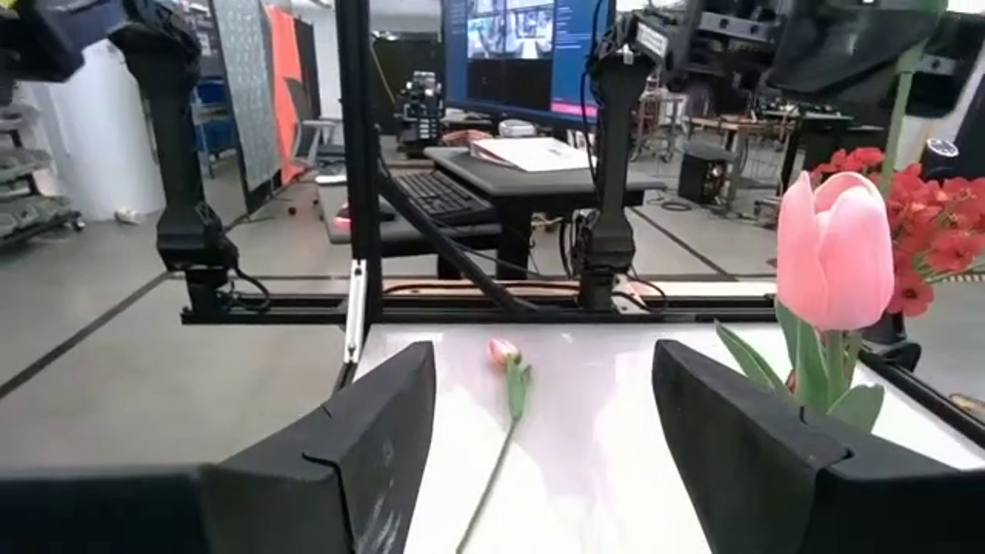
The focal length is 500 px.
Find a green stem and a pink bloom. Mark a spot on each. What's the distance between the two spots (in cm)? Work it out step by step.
Green stem: pixel (508, 440), depth ≈ 54.4 cm
Pink bloom: pixel (836, 282), depth ≈ 14.1 cm
Offset in the image plane ≈ 19.5 cm
Depth offset = 54.4 − 14.1 = 40.3 cm
Distance = √(offset in the image plane² + depth offset²) = √(19.5² + 40.3²) = 44.8 cm
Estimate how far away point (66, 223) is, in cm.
348.9
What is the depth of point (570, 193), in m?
1.078
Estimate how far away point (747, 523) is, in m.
0.072
